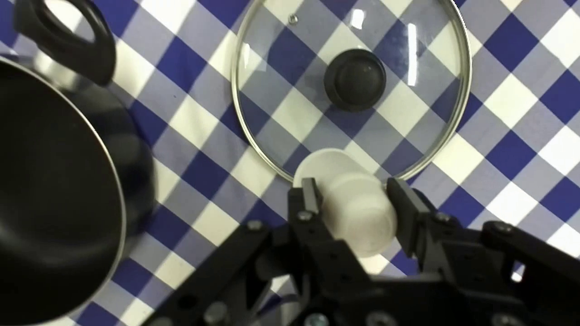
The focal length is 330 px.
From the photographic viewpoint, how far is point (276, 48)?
0.34 m

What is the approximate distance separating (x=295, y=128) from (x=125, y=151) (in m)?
0.17

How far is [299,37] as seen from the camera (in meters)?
0.34

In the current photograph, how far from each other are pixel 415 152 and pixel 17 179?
43.5 cm

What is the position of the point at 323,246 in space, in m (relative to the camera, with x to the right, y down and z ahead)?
(0.010, 0.025, 0.102)

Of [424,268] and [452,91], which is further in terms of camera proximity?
[452,91]

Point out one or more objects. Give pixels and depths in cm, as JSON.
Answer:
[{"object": "pot", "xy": [59, 190], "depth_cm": 36.6}, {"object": "white bottle", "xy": [347, 203], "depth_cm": 14.9}]

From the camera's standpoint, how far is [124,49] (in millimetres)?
345

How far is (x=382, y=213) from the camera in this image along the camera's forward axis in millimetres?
148

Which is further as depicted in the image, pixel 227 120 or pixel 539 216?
pixel 539 216

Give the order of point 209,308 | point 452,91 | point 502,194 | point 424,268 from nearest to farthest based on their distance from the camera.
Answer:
point 209,308 → point 424,268 → point 452,91 → point 502,194

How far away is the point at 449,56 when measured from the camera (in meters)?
0.34

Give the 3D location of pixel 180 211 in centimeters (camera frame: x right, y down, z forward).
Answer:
(-12.8, 5.4, 38.5)

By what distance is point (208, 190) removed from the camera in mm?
379

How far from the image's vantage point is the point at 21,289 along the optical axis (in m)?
0.34

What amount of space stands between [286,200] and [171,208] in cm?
13.3

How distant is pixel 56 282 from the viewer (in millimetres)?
342

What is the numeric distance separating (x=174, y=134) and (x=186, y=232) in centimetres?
11.5
